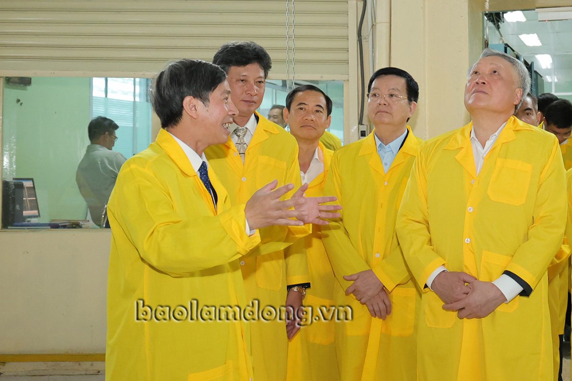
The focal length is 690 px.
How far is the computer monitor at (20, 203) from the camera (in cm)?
525.0
